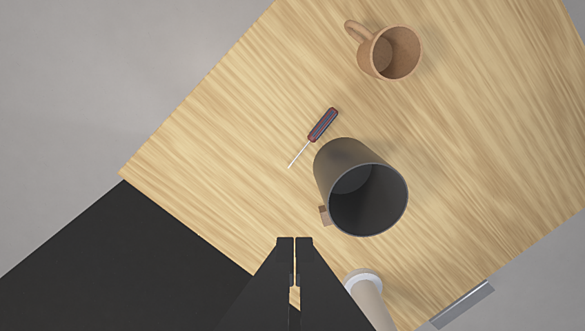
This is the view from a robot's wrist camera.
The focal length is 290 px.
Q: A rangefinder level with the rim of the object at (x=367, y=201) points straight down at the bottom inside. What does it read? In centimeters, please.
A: About 14.7 centimetres.
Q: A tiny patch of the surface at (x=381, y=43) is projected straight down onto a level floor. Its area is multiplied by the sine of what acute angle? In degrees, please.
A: About 90 deg.
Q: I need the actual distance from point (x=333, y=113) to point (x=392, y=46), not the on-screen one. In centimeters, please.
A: About 14.7 centimetres.
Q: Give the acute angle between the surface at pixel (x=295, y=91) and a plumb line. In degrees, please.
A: About 90 deg.
